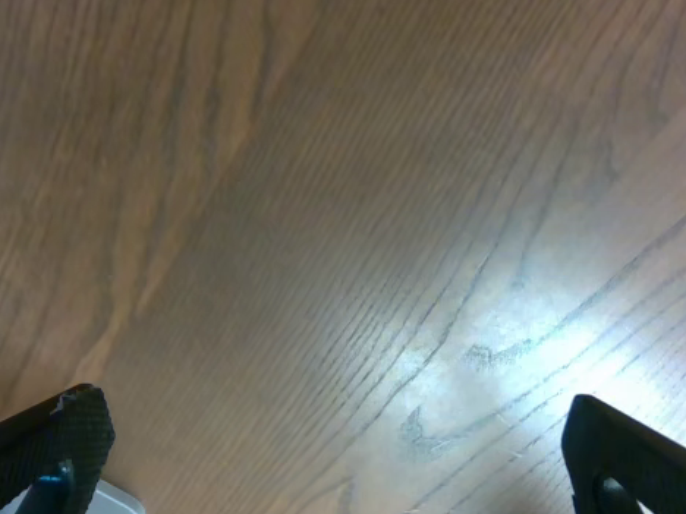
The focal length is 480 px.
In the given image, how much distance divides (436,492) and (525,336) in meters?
0.13

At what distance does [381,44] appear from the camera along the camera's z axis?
24.3cm

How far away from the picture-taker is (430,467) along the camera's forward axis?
323 mm

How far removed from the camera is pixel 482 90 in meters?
0.25

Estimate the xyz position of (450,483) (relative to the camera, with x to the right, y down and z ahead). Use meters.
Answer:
(0.074, 0.156, 0.327)

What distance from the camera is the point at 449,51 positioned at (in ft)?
0.80

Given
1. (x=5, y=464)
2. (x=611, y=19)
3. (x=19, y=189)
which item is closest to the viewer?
(x=5, y=464)

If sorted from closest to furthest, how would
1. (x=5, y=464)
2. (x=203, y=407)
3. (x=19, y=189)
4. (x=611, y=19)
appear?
(x=5, y=464), (x=611, y=19), (x=19, y=189), (x=203, y=407)

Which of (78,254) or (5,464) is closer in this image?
(5,464)

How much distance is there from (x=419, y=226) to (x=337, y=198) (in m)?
0.05

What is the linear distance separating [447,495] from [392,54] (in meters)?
0.29

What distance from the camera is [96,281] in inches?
11.35

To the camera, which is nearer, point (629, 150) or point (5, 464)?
point (5, 464)

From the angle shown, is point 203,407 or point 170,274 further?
point 203,407

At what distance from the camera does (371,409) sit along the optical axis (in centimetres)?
31.0

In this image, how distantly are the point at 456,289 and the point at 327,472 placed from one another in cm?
15.7

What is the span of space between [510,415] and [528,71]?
0.21 meters

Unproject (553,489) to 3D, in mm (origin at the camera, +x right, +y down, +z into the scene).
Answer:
(143, 159, 325)

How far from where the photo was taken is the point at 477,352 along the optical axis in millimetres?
295

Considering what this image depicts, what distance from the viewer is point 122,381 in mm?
310

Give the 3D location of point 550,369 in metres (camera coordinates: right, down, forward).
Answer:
(0.128, 0.070, 0.298)

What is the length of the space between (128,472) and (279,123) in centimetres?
26.7

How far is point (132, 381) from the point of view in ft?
1.02
